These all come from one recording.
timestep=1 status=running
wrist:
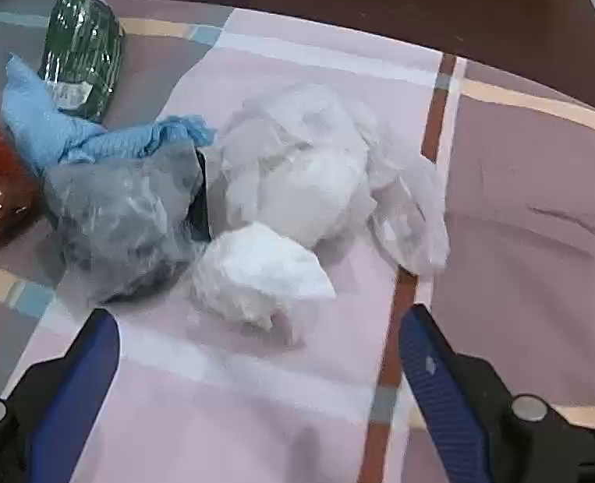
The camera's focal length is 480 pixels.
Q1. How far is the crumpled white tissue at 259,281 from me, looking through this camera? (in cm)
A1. Estimated at 16.1 centimeters.

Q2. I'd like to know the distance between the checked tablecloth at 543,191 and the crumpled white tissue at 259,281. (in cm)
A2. I'd say 17.6 centimeters.

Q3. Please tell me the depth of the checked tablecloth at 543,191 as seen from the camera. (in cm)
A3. Around 24.3 centimeters.

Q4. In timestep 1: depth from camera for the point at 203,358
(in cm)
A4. Its depth is about 18.5 centimeters.

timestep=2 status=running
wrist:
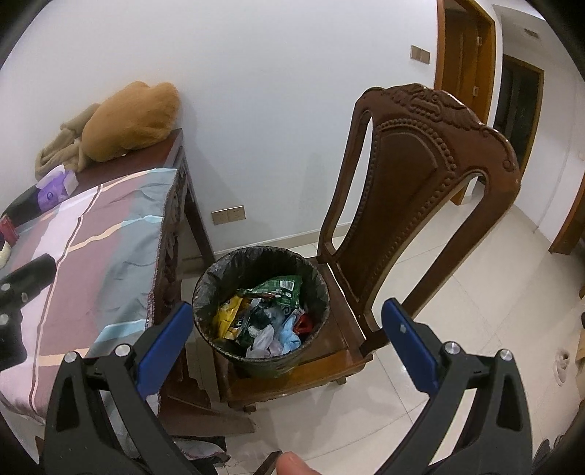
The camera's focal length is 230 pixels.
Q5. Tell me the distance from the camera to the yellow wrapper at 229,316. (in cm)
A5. Its depth is about 43.9 centimeters.

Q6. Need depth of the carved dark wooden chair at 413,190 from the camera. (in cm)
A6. Its depth is about 37.2 centimeters.

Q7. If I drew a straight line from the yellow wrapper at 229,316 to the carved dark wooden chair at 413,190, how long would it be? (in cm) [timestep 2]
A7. My estimate is 44.8 centimeters.

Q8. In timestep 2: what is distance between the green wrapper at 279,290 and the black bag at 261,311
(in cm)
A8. It's about 5.4 centimeters.

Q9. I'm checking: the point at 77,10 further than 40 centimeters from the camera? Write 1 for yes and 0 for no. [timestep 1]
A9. 0

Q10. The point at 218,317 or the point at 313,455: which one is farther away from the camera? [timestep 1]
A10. The point at 218,317, it's more distant.

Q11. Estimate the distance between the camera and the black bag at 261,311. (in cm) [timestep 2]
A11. I'd estimate 41.9 centimeters.

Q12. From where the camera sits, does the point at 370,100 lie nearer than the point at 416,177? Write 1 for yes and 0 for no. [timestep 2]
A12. 0

